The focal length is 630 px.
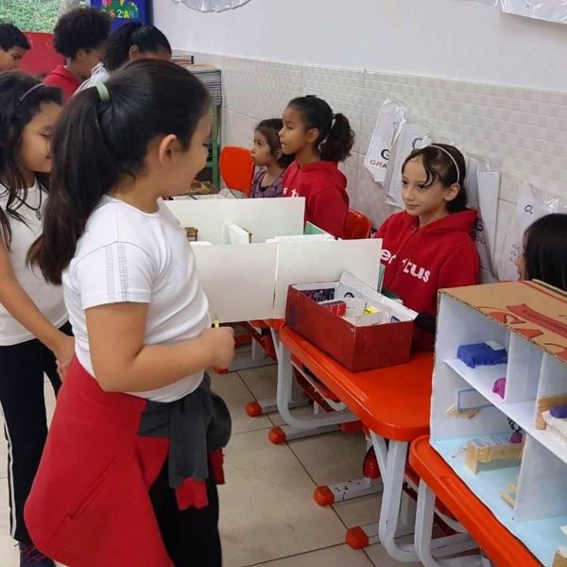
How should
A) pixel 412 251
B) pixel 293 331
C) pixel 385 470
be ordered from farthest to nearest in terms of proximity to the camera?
pixel 412 251 > pixel 293 331 > pixel 385 470

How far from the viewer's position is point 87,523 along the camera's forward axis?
1071 millimetres

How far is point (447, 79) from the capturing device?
73.2 inches

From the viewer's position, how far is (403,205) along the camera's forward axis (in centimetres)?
214

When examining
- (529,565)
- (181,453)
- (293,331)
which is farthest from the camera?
(293,331)

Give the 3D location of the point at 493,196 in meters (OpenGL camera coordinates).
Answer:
(0.57, 0.24, -1.71)

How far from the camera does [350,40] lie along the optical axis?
240 centimetres

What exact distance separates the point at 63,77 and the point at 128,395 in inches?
80.1

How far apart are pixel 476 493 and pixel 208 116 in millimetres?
738

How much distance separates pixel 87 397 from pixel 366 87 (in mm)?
1673

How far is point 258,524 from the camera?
1.83 metres

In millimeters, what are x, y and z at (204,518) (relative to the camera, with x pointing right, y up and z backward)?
(-150, -446, -1198)

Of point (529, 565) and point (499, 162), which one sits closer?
point (529, 565)

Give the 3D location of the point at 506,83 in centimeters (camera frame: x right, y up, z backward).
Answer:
(58, 52, -165)

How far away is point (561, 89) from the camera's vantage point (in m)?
1.48

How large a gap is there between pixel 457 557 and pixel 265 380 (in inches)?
47.5

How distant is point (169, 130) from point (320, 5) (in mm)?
1920

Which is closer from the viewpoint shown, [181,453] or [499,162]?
[181,453]

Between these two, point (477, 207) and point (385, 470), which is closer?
point (385, 470)

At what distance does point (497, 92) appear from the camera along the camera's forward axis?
167cm

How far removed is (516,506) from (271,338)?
1.30 meters

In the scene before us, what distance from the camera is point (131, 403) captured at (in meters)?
1.03

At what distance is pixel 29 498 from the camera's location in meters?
1.14
